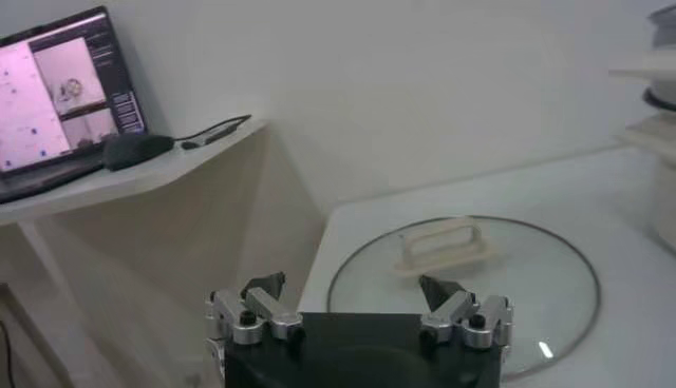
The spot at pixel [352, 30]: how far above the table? Approximately 11.7 inches
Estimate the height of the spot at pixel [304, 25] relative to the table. Approximately 12.9 inches
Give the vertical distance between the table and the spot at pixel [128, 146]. Approximately 9.0 inches
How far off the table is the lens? Approximately 10.1 inches
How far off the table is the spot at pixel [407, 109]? Approximately 5.8 inches
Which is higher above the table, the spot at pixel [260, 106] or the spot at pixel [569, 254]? The spot at pixel [260, 106]
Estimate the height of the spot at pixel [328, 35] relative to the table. Approximately 11.8 inches
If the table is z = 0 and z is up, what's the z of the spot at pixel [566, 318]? Approximately 0.0 inches
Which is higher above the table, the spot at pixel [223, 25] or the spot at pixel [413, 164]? The spot at pixel [223, 25]
